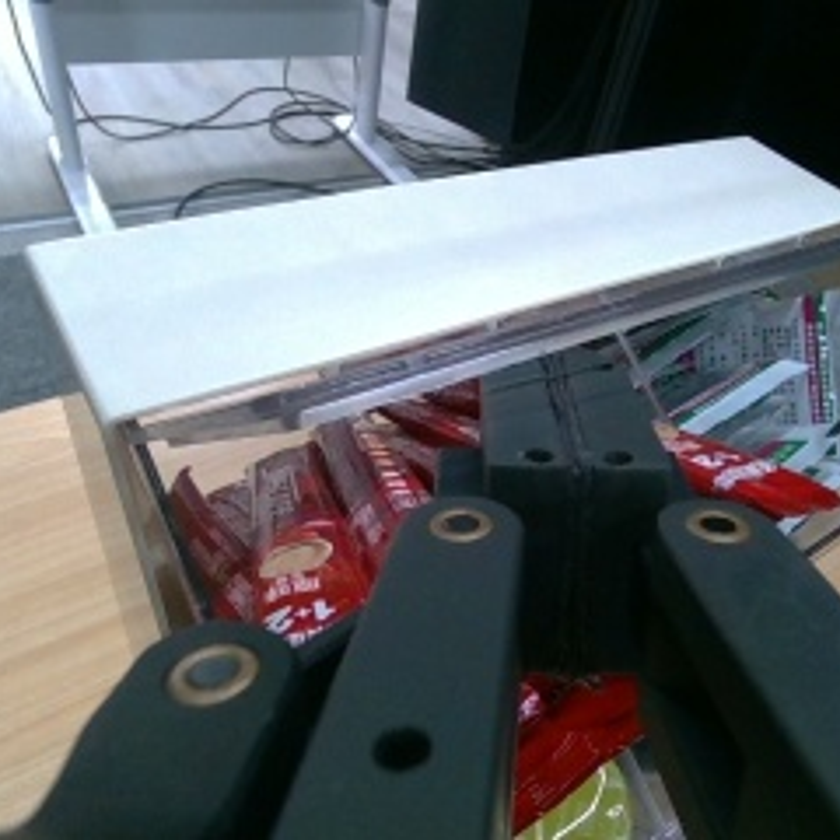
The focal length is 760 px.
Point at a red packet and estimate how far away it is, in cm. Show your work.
Pixel: (376, 481)
Endpoints: (344, 502), (415, 473)
Apparent span = √((415 - 344)² + (502 - 473)²) = 77 px
Real span ≈ 1.9 cm
Depth = focal length · real span / apparent span = 760 · 1.9 / 77 = 18.8 cm
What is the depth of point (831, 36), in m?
1.15
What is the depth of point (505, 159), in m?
2.09
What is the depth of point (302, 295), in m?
0.18
